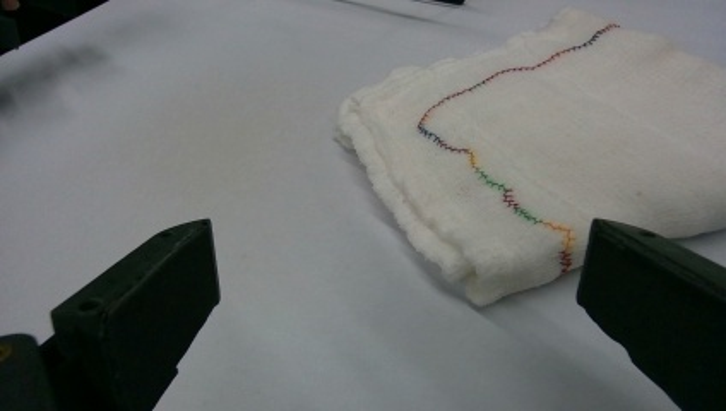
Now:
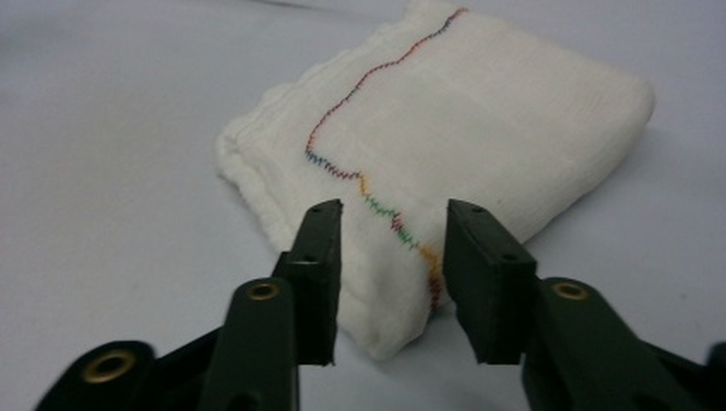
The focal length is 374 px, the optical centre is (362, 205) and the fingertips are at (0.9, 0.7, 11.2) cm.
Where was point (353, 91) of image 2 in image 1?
[479, 84]
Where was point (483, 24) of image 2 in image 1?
[637, 41]
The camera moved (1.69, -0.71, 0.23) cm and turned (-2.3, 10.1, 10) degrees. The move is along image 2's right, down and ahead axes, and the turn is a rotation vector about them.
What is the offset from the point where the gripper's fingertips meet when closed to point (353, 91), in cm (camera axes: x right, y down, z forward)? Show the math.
Match in image 1: (479, 84)
Lens distortion: small
With the camera's turn undone = (479, 84) rotated by (2.3, -10.1, -10) degrees = (388, 59)
Parallax in x = 388 - 353 = 35 px
Pixels from centre = 388 - 362 = 26 px
Depth = (focal length * move right - pixels from centre * move ahead) / parallax = (374 * 1.69 - 26 * 0.23) / 35 = (632.06 - 5.98) / 35 = 626.08 / 35 = 17.9 cm
Right of the camera = (x - centre x) * depth / focal length = (353 - 362) * 17.9 / 374 = -0.4 cm
Down from the camera = (y - centre y) * depth / focal length = (91 - 205) * 17.9 / 374 = -5.5 cm
From the fingertips = (right, down, depth) - fingertips = (-0.4, -5.5, 17.9) - (0.9, 0.7, 11.2) = (-1.3, -6.2, 6.7) cm
Is that point where the fingertips would close? no
